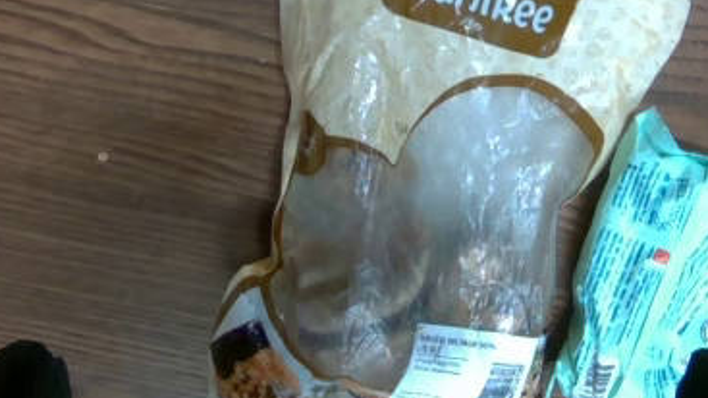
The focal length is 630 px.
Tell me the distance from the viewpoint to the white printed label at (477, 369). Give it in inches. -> 9.2in, roughly.
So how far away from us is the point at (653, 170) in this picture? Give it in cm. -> 22.4cm.
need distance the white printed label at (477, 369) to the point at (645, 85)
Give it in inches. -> About 4.9in, straight-line.
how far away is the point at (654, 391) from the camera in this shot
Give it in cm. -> Maybe 24.4cm.
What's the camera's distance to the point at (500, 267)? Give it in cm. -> Estimated at 23.4cm.
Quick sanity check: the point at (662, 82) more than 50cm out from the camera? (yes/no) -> No.
